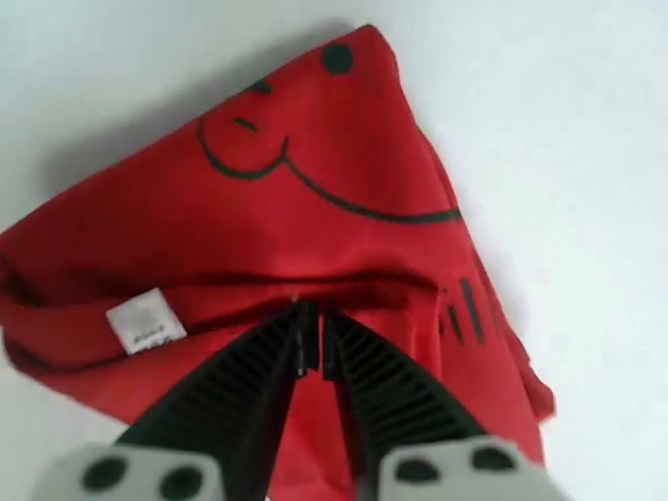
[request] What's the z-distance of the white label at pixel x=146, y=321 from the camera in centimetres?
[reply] Somewhere near 14.3 centimeters.
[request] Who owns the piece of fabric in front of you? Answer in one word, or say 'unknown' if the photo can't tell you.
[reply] Unknown
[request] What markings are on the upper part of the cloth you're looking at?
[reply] Dark curved lines, short dashes and a dot
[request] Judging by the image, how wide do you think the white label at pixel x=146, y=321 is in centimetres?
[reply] I'd say 1.8 centimeters.
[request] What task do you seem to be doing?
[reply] I seem to be handling a red cloth on a white surface, perhaps to fold or pick it up.
